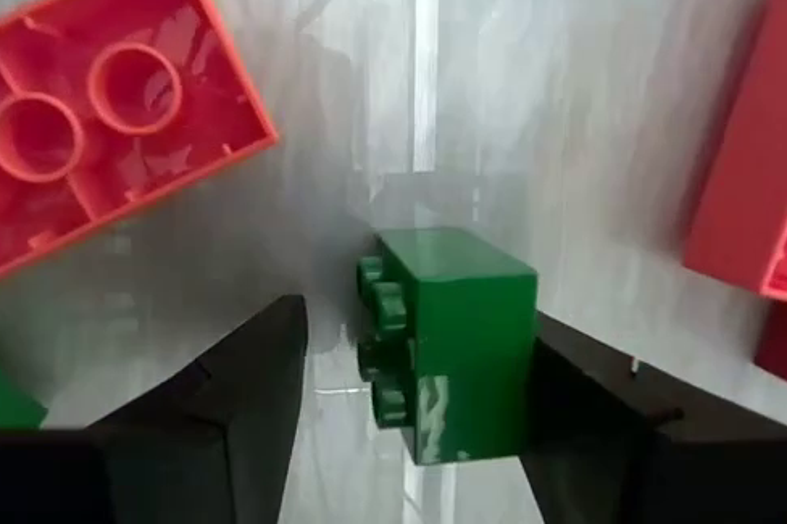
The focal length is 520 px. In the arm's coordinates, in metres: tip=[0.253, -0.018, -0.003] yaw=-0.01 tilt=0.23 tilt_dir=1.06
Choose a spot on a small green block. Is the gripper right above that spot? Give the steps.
Small green block: at (447, 339)
Spot straight below the gripper: (387, 323)
Gap right in the image ~ 0.002 m
Gap up in the image ~ 0.008 m, ignoring height (the point only appears below the landing spot because of the viewpoint)
Image right, in the arm's axes = (cos(yaw), sin(yaw)) = (cos(-0.01), sin(-0.01)) = (1.000, -0.010)
Image up, in the arm's axes = (-sin(yaw), cos(yaw)) = (0.010, 1.000)
Move = gap right * image right + gap up * image up = 0.002 * (1.000, -0.010) + 0.008 * (0.010, 1.000) = (0.002, 0.008) m
Target = tip + move = (0.253, -0.018) + (0.002, 0.008) = (0.255, -0.010) m
Distance to move = sqrt(0.002**2 + 0.008**2) = 0.008 m
Lined up (within 0.02 m)? 0.008 < 0.02, so yes
